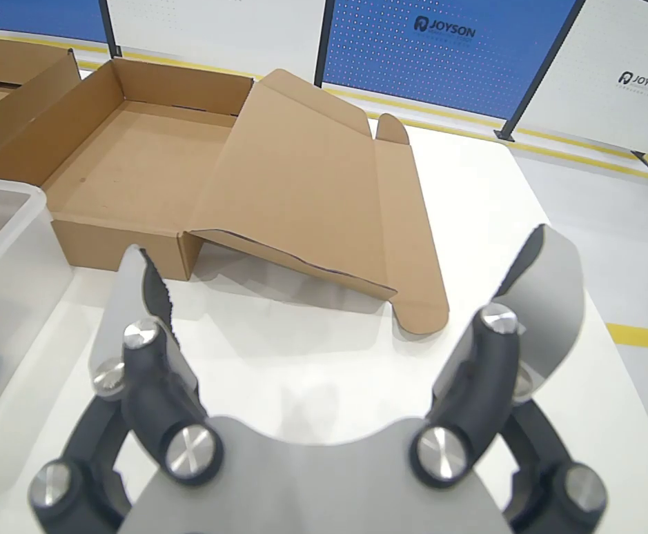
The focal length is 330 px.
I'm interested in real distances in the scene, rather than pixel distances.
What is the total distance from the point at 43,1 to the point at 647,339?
3942 mm

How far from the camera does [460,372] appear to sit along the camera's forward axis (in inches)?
3.15

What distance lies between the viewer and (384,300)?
13.20 inches

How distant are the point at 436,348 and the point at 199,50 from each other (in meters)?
2.587

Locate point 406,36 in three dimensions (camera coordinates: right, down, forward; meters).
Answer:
(0.533, -1.475, 1.946)

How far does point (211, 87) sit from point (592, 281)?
1813 millimetres

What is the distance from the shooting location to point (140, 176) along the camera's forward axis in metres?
0.390

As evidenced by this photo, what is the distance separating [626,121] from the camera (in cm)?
219.2

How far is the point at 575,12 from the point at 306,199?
2506 millimetres

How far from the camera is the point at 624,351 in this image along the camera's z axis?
1.304m

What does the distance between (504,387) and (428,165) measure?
1.609ft

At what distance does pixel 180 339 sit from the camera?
28.7cm

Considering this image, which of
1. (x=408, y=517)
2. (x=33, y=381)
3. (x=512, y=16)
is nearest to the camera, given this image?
(x=408, y=517)

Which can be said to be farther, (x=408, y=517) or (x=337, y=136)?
(x=337, y=136)

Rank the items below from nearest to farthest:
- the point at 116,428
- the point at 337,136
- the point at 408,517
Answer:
1. the point at 408,517
2. the point at 116,428
3. the point at 337,136

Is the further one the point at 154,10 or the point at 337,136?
the point at 154,10

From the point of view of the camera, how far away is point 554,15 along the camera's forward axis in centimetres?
175.1

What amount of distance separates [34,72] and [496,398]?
2.232 ft

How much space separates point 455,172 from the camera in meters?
0.507

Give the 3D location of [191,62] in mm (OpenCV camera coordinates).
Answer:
(-952, -1464, 2192)

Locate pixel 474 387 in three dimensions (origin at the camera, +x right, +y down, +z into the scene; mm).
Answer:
(32, 25, 72)

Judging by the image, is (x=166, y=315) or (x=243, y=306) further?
(x=243, y=306)

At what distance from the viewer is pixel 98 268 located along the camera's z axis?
309mm
